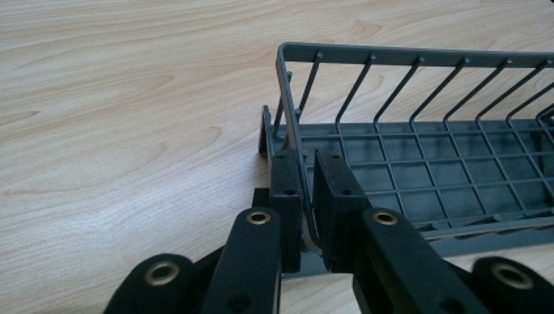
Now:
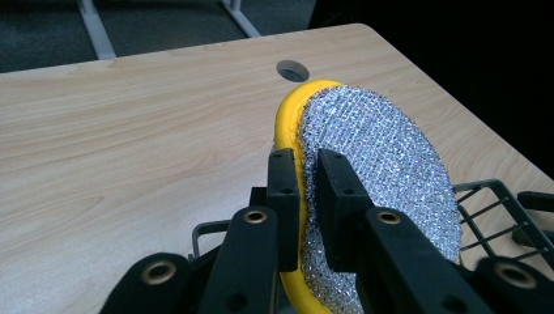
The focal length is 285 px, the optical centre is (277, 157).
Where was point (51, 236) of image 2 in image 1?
[128, 104]
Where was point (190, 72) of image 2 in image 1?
out of view
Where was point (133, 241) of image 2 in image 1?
[202, 117]
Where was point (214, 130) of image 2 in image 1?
[281, 26]
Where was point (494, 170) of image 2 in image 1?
out of view
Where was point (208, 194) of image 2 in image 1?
[274, 83]
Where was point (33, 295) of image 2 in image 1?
[116, 149]
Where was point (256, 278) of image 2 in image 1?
on the gripper
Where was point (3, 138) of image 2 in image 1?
[83, 18]
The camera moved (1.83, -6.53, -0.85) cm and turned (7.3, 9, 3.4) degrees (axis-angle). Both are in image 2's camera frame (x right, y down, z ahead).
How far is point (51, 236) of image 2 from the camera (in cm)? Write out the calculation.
Match in image 1: (128, 104)
Lens distortion: small
Without the rotation = (128, 104) rotated by (-7.3, -9, -3.4) degrees = (66, 148)
Disparity in y = 148 - 236 = -88 px
Pixels from centre = 148 - 157 = -9 px
Depth = (focal length × move down - pixels from centre × move ahead) / disparity = (285 × (-6.53) - (-9) × (-0.85)) / (-88) = (-1861.05 - 7.65) / (-88) = -1868.7 / (-88) = 21.2 cm
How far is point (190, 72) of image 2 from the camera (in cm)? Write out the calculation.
Match in image 1: out of view, so can't triangulate
Estimated depth ≈ 35.2 cm
